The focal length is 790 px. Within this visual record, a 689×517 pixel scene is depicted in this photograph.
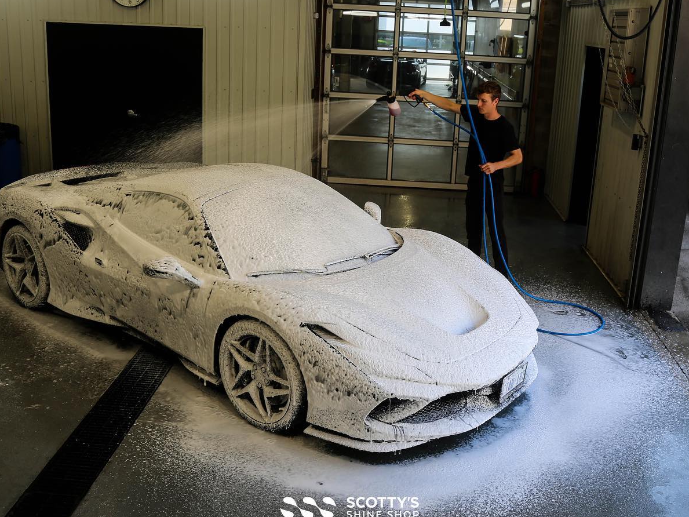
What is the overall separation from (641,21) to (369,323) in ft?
13.9

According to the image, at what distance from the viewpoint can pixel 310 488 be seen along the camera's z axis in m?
3.89

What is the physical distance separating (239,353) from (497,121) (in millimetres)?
3576

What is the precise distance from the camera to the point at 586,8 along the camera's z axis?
9290 mm

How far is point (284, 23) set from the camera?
1038cm

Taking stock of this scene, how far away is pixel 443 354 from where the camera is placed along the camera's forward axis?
406 cm

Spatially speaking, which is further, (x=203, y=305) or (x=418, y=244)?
(x=418, y=244)

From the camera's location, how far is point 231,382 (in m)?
4.49

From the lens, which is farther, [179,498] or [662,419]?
[662,419]

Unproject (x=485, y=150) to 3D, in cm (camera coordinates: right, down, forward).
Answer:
(124, -95, 694)

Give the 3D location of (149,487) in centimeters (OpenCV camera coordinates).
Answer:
(-94, 111, 385)

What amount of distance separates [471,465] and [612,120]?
4.75m

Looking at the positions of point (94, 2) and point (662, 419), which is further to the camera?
point (94, 2)

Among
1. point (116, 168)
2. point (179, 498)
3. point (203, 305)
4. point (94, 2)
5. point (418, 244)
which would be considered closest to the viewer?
point (179, 498)

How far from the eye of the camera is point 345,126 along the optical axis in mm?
11276

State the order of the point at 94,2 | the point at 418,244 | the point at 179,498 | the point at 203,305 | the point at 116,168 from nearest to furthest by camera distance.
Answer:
1. the point at 179,498
2. the point at 203,305
3. the point at 418,244
4. the point at 116,168
5. the point at 94,2

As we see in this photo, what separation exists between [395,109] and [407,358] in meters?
3.72

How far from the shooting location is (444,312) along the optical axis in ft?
14.7

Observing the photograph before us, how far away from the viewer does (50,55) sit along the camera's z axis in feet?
33.9

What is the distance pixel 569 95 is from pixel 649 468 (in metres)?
6.70

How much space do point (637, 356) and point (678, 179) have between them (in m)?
1.60

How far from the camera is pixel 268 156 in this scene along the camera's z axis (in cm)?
1086

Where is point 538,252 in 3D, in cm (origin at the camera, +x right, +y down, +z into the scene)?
(203, -6, 827)
